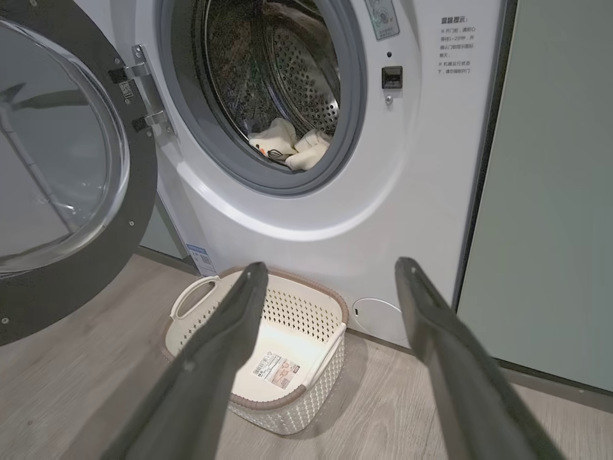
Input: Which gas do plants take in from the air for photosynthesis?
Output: Plants take in carbon dioxide for photosynthesis.
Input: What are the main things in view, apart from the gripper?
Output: A washing machine, cloth items, a laundry basket, a cabinet panel and a floor
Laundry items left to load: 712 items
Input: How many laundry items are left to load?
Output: 712 items
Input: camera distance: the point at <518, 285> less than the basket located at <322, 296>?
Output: yes
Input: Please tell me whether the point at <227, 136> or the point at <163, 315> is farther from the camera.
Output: the point at <163, 315>
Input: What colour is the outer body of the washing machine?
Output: The body of the washing machine is white.
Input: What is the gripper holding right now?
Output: The gripper isn't holding anything; its fingers are open and empty.
